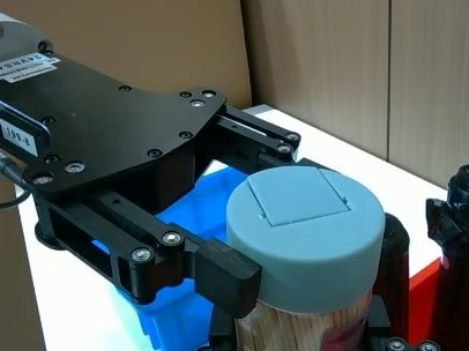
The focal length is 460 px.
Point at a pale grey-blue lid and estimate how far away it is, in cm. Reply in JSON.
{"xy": [307, 222], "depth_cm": 12.6}
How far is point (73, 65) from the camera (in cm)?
19.9
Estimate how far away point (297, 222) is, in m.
0.126
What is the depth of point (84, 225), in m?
0.130
